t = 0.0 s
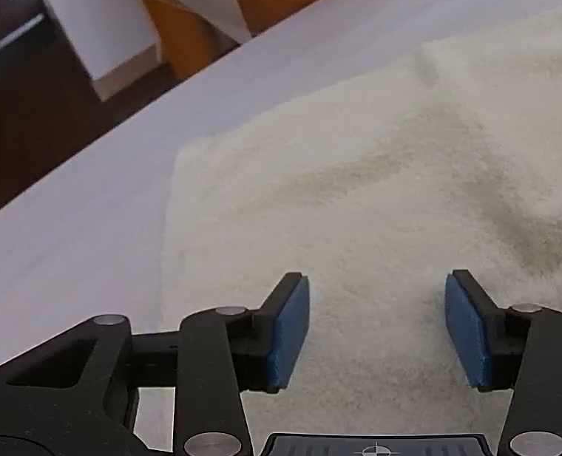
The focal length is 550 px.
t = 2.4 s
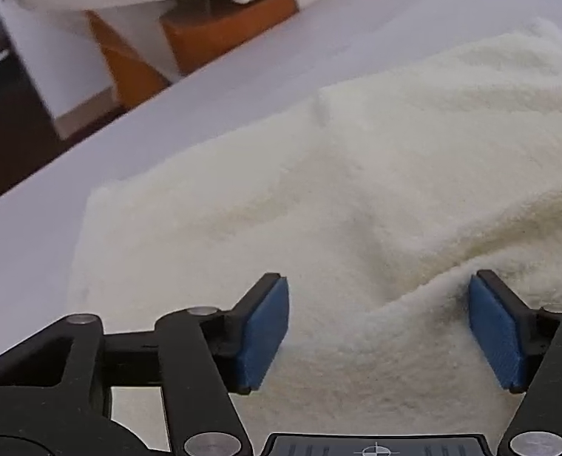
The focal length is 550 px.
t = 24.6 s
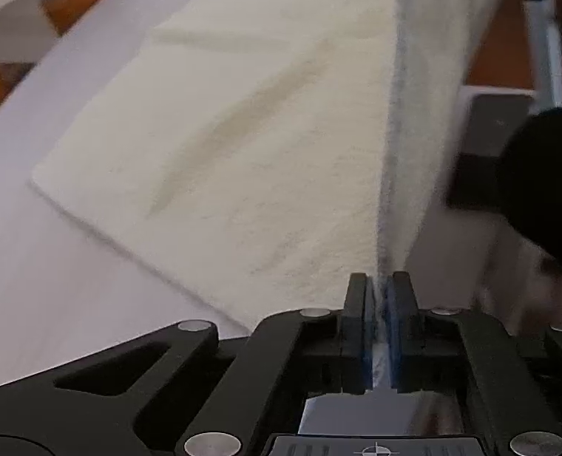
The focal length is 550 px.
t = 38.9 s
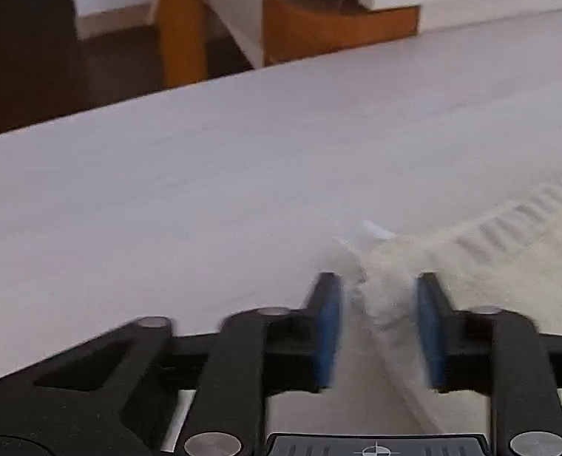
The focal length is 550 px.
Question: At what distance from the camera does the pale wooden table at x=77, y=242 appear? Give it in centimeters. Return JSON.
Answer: {"estimate_cm": 22.1}

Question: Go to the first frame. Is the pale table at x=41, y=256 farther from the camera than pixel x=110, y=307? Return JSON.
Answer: {"estimate": true}

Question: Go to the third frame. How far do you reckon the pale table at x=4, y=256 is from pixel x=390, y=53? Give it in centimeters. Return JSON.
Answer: {"estimate_cm": 24.1}

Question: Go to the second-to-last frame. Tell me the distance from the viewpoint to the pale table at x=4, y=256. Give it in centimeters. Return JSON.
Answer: {"estimate_cm": 29.3}

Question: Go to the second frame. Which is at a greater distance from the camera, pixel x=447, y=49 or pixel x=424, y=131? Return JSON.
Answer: {"estimate": "pixel x=447, y=49"}

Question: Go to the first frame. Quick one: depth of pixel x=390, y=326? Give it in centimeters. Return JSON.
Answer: {"estimate_cm": 17.3}

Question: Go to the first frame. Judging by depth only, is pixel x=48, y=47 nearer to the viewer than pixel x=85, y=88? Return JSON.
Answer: {"estimate": false}

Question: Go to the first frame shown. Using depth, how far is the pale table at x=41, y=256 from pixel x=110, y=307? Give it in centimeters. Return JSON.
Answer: {"estimate_cm": 7.0}

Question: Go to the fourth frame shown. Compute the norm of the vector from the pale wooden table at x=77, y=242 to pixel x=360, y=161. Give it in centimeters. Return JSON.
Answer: {"estimate_cm": 13.2}

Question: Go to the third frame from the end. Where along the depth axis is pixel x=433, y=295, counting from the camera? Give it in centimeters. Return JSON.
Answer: {"estimate_cm": 15.9}

